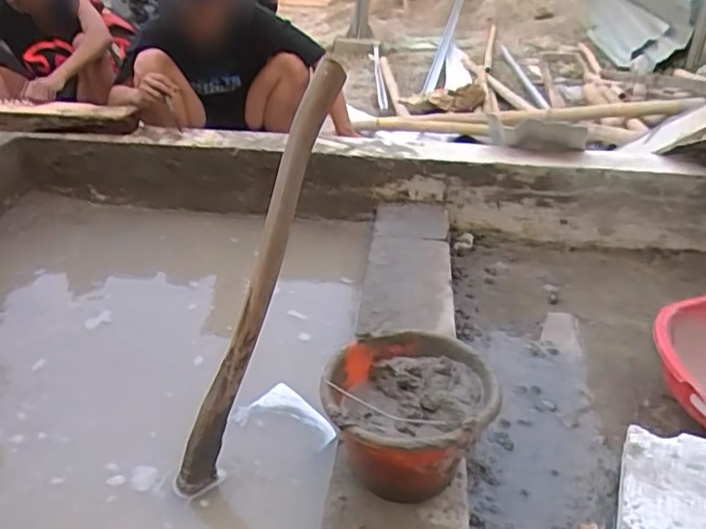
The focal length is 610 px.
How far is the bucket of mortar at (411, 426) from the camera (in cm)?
86.2
